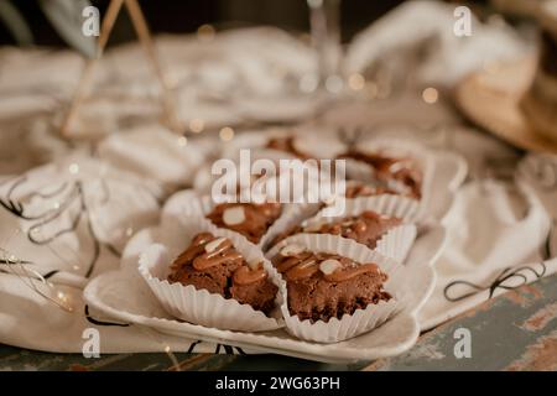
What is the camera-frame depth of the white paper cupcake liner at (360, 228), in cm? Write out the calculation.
Edges: (301, 224), (406, 257)
Actual size parallel to the image plane ≈ 5.8 cm
Apparent size = √((406 - 301)² + (257 - 224)²) = 110 px
Focal length ≈ 710 px
Depth = focal length × actual size / apparent size = 710 × 5.8 / 110 = 37.4 cm
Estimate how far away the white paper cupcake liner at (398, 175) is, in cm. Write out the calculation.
Edges: (349, 145), (425, 216)
Actual size parallel to the image plane ≈ 6.7 cm
Apparent size = √((425 - 349)² + (216 - 145)²) = 104 px
Depth = focal length × actual size / apparent size = 710 × 6.7 / 104 = 45.7 cm
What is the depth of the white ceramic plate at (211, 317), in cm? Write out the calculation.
Edges: (95, 276), (420, 333)
Actual size parallel to the image plane ≈ 14.6 cm
Apparent size = √((420 - 95)² + (333 - 276)²) = 330 px
Depth = focal length × actual size / apparent size = 710 × 14.6 / 330 = 31.4 cm
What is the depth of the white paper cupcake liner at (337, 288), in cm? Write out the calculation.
Edges: (279, 287), (407, 287)
Actual size parallel to the image plane ≈ 5.6 cm
Apparent size = 407 - 279 = 128 px
Depth = focal length × actual size / apparent size = 710 × 5.6 / 128 = 31.1 cm
